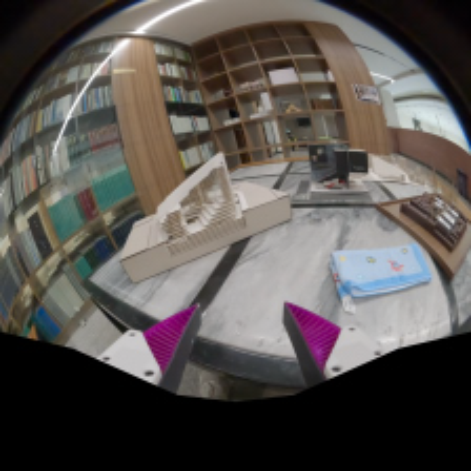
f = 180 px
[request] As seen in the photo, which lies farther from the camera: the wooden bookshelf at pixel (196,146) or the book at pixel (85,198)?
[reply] wooden bookshelf
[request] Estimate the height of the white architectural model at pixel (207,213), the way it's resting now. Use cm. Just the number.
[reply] 22.0
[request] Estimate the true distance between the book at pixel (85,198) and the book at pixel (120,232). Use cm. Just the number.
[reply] 45.9
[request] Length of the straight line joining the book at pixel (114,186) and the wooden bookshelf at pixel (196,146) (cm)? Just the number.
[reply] 140.9
